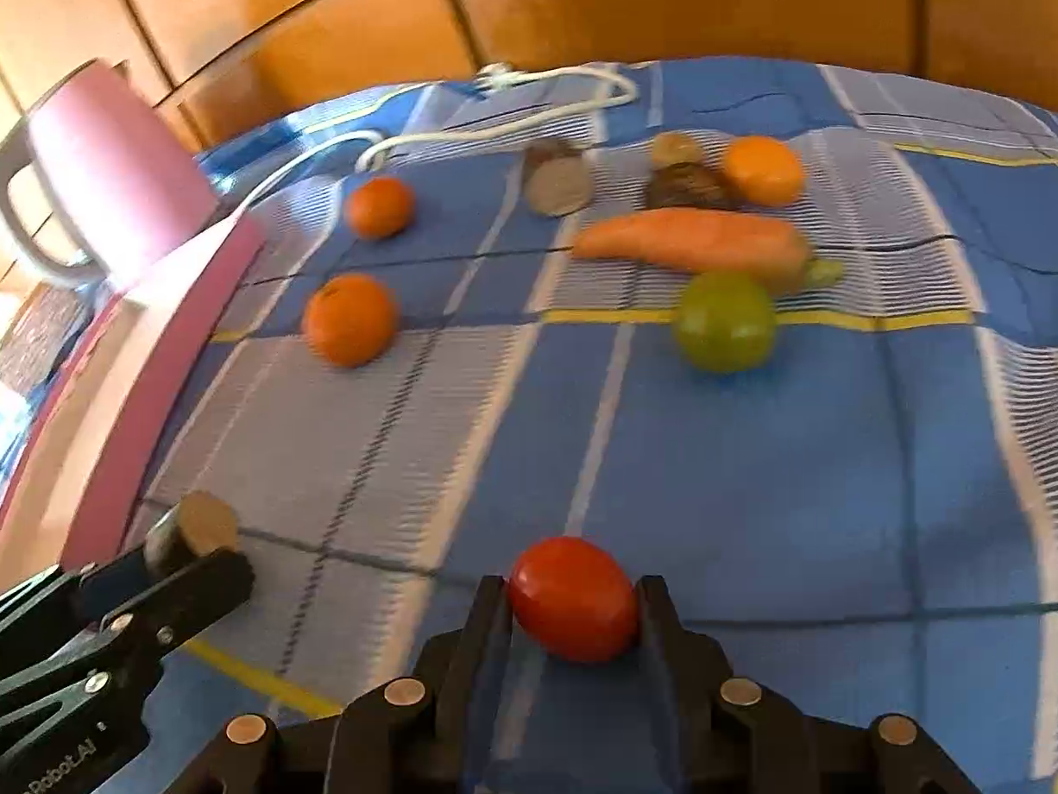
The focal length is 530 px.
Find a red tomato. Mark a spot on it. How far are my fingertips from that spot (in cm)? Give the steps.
Where the fingertips would meet: at (575, 592), depth ≈ 12.9 cm
Red tomato: at (574, 595), depth ≈ 10.6 cm
Ahead = object depth - fingertip depth = 10.6 - 12.9 = -2.3 cm
Right of the fingertips ≈ 0.0 cm
Down from the fingertips ≈ -0.6 cm
Distance = sqrt(ahead^2 + right^2 + down^2) = sqrt((-2.3)^2 + 0.0^2 + (-0.6)^2) = 2.4 cm
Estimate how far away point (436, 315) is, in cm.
21.5
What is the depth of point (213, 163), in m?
0.447
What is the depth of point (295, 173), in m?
0.391
